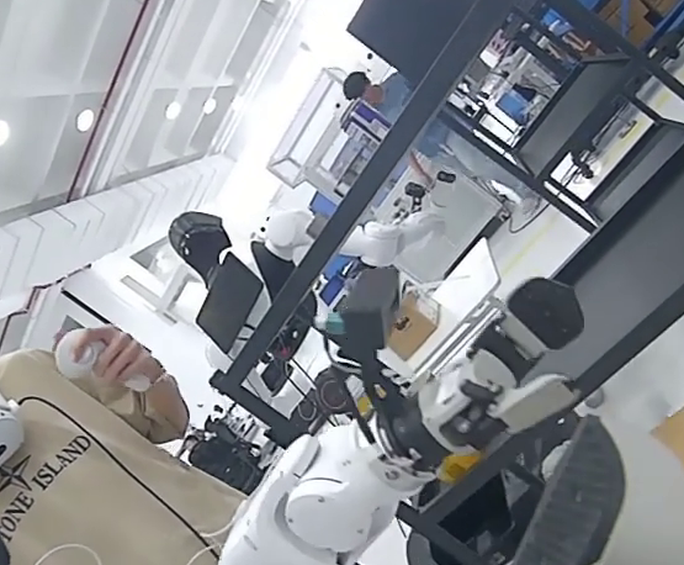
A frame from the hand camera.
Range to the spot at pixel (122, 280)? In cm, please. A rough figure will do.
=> 534 cm
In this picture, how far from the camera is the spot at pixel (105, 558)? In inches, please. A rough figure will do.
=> 30 in
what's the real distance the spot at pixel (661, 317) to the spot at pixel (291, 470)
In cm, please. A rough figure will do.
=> 43 cm
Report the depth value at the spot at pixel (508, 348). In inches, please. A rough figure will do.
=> 18 in
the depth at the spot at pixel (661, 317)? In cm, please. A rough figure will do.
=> 66 cm
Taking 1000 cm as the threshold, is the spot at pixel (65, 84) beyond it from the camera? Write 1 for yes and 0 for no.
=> 0
